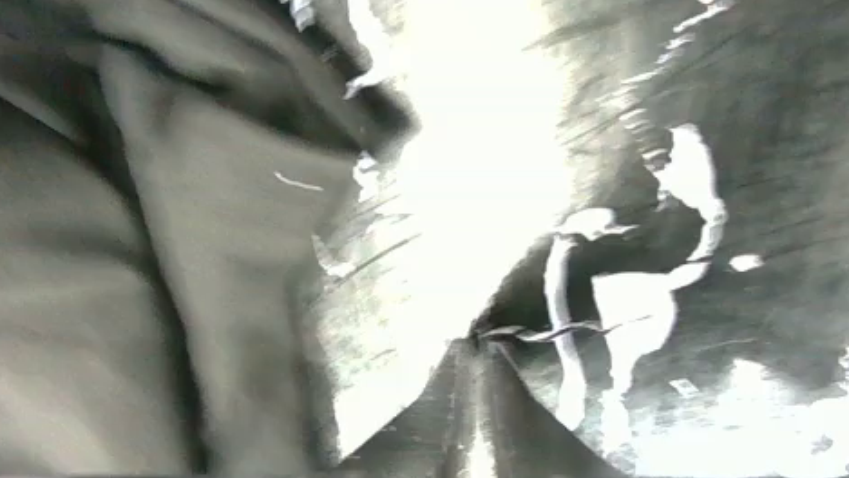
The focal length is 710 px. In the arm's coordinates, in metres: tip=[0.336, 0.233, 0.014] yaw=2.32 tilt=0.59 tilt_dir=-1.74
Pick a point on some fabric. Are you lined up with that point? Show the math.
Fabric: at (127, 147)
Where the gripper would land: (481, 348)
Offset right in the picture ≈ -0.079 m
Offset up in the picture ≈ 0.040 m
Picture right, in the arm's axes = (cos(yaw), sin(yaw)) = (cos(2.32), sin(2.32)) = (-0.681, 0.732)
Picture up, in the arm's axes = (-sin(yaw), cos(yaw)) = (-0.732, -0.681)
Move = offset right × picture right + offset up × picture up = -0.079 × (-0.681, 0.732) + 0.040 × (-0.732, -0.681) = (0.025, -0.085) m
Target = tip + move = (0.336, 0.233) + (0.025, -0.085) = (0.361, 0.148) m
Length of the move = √(0.025² + (-0.085)²) = 0.089 m
Lined up (within 0.02 m)? 0.089 ≥ 0.02, so no
